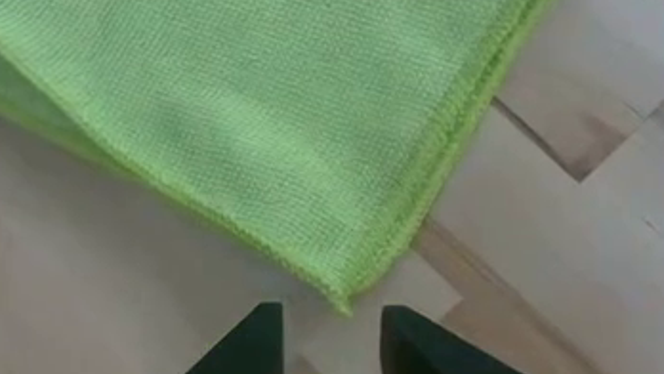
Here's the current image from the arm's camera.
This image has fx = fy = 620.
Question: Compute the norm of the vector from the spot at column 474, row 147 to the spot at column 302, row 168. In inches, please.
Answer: 1.9 inches or so.

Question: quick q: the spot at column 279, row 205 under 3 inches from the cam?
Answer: no

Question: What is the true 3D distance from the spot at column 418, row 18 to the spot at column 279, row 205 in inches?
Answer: About 2.6 inches.

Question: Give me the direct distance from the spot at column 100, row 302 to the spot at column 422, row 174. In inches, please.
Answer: Looks like 4.1 inches.

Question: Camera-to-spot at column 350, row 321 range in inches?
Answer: Somewhere near 6.9 inches.

